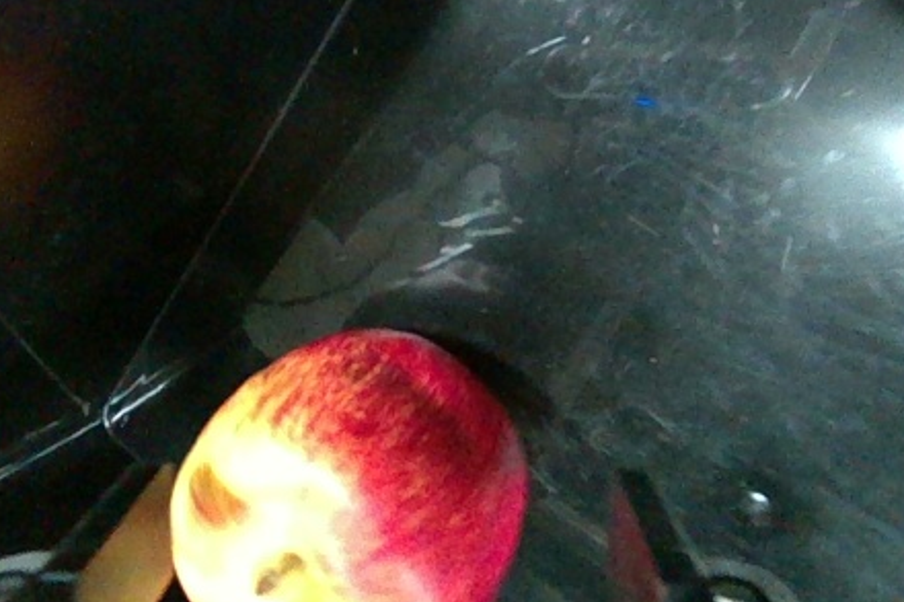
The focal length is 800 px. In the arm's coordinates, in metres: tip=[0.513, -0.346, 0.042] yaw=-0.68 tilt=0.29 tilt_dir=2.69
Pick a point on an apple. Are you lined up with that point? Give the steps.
Apple: at (352, 516)
Spot straight below the gripper: (390, 517)
Error right in the picture ~ 0.003 m
Error up in the picture ~ 0.015 m
Picture right, in the arm's axes = (cos(yaw), sin(yaw)) = (cos(-0.68), sin(-0.68)) = (0.778, -0.629)
Picture up, in the arm's axes = (-sin(yaw), cos(yaw)) = (0.629, 0.778)
Move = error right * picture right + error up * picture up = 0.003 * (0.778, -0.629) + 0.015 * (0.629, 0.778) = (0.012, 0.010) m
New position = tip + move = (0.513, -0.346) + (0.012, 0.010) = (0.525, -0.336) m
Distance to move = sqrt(0.012**2 + 0.010**2) = 0.016 m
Lined up (within 0.02 m)? 0.016 < 0.02, so yes
